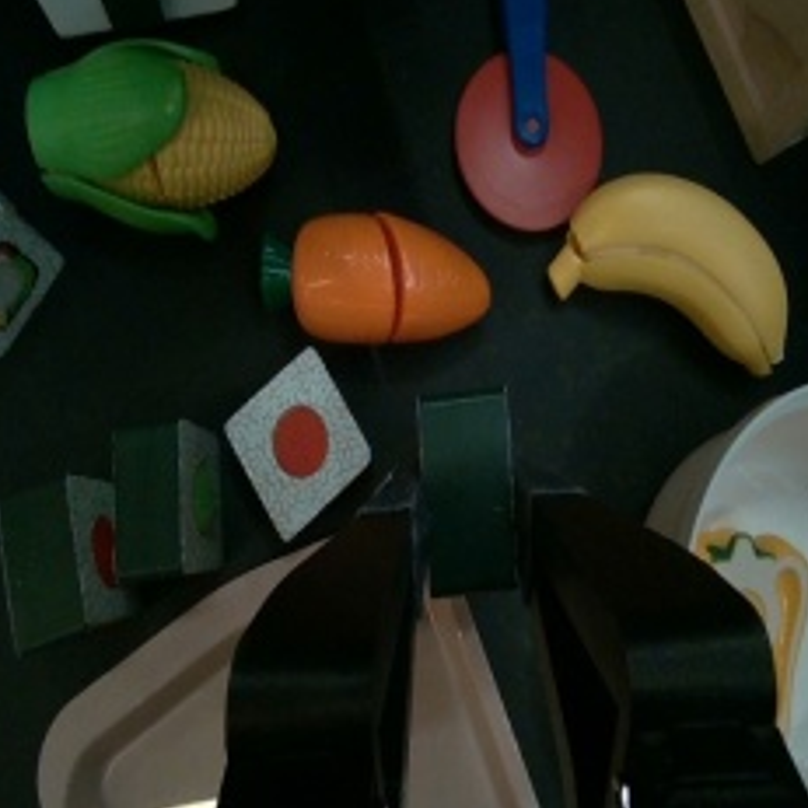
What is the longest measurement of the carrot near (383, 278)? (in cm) 6.2 centimetres
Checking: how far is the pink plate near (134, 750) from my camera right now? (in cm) 17.7 centimetres
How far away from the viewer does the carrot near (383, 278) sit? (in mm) 172 millimetres
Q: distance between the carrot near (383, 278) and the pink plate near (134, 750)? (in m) 0.140 metres
